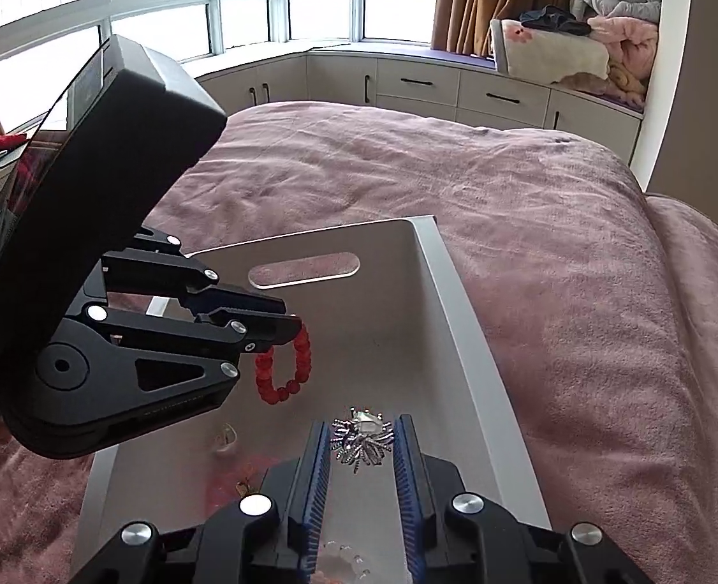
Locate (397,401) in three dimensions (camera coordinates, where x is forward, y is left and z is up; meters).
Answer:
(0.262, -0.027, -0.075)

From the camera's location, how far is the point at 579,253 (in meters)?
0.312

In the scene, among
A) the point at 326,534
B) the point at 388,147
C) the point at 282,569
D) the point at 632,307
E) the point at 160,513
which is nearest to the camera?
the point at 282,569

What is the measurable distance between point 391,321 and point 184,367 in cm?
19.7

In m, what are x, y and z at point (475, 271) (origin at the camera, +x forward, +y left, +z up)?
(0.335, -0.102, 0.019)

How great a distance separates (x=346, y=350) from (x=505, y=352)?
12.1 centimetres

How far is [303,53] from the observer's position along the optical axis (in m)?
1.539

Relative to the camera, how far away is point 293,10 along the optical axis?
2030 millimetres

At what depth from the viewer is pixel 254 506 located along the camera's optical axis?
2.79 inches

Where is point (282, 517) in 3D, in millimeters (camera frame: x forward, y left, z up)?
(71, 16, -46)

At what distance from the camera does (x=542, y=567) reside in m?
0.055

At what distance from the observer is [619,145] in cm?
118.7

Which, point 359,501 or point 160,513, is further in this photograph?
point 359,501

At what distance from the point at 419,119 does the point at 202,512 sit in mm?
693

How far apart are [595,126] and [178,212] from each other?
1444 mm

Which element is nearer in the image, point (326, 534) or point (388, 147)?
point (326, 534)

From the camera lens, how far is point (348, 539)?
0.618 ft

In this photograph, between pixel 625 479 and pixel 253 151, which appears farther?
pixel 253 151

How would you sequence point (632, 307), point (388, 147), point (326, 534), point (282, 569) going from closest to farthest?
point (282, 569)
point (326, 534)
point (632, 307)
point (388, 147)

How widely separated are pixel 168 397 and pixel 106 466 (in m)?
0.069

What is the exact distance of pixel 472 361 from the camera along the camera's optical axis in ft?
0.520

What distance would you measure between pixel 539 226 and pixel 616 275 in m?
0.102

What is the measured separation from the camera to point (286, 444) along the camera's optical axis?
244 millimetres
